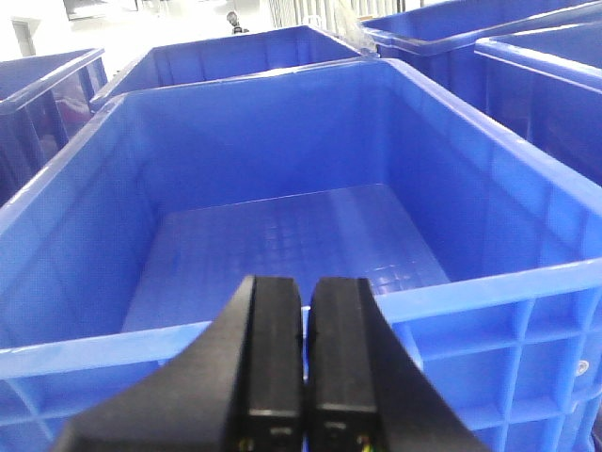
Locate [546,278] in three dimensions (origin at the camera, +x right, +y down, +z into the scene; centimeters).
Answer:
(9.9, 2.8, 18.2)

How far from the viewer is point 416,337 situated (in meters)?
0.19

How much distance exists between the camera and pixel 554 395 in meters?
0.21

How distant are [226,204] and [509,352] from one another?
0.44 meters

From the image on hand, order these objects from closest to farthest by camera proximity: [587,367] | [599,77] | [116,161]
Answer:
1. [587,367]
2. [599,77]
3. [116,161]

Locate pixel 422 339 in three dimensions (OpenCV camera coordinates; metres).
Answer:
(0.054, 0.055, 0.191)

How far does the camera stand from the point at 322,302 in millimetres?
103

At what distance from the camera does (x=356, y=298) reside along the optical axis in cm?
10.5

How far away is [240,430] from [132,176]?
1.523 ft

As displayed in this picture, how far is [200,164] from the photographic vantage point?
57.3 cm

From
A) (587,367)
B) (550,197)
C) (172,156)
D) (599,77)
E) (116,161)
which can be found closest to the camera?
(587,367)

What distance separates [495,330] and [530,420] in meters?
0.06

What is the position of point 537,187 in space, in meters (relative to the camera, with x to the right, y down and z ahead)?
(0.134, -0.010, 0.254)

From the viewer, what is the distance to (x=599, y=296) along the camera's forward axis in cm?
18.2

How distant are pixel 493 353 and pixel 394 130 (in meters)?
0.36

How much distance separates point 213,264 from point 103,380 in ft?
0.97

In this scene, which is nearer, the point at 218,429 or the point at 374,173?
the point at 218,429

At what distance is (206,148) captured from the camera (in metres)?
0.57

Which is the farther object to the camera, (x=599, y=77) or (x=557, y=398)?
(x=599, y=77)

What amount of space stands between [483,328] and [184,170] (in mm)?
445

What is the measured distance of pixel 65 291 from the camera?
1.071 feet

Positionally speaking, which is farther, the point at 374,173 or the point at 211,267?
the point at 374,173

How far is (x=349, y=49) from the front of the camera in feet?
2.05
